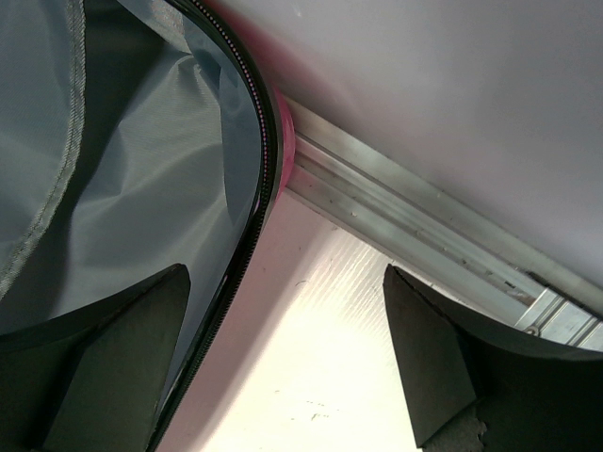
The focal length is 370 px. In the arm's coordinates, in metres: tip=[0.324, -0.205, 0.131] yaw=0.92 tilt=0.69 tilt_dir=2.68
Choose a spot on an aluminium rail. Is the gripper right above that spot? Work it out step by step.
Aluminium rail: at (424, 226)
Going straight down, the gripper lands at: (319, 221)
Error right in the image ≈ 0.074 m
Error up in the image ≈ -0.003 m
Image right, in the arm's axes = (cos(yaw), sin(yaw)) = (cos(0.92), sin(0.92)) = (0.606, 0.796)
Image up, in the arm's axes = (-sin(yaw), cos(yaw)) = (-0.796, 0.606)
Move = error right * image right + error up * image up = 0.074 * (0.606, 0.796) + (-0.003) * (-0.796, 0.606) = (0.047, 0.057) m
Target = tip + move = (0.324, -0.205) + (0.047, 0.057) = (0.371, -0.148) m
Distance to move = sqrt(0.047^2 + 0.057^2) = 0.074 m
Lined up (within 0.02 m)? 0.074 >= 0.02, so no
